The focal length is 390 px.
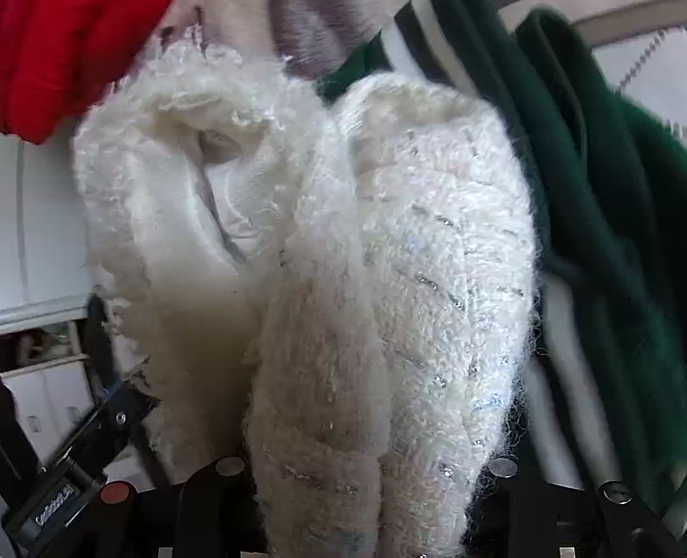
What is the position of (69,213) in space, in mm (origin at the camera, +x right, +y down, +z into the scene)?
(-1068, -260, 1235)

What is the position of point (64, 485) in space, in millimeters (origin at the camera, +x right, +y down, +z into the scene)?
(-169, 119, 165)

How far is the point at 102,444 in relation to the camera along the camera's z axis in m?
0.182

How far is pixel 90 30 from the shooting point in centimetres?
46.8

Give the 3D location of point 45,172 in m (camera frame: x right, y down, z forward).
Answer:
(-1.167, -0.420, 1.160)

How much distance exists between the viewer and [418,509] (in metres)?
0.066

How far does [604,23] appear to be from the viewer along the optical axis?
17.0cm

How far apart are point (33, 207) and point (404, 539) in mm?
1630

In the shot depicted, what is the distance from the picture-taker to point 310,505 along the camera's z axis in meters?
0.063

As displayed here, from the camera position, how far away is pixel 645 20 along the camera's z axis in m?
0.147

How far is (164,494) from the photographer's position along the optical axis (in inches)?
2.81

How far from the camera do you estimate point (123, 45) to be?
53.0 centimetres

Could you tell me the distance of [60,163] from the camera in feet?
3.959
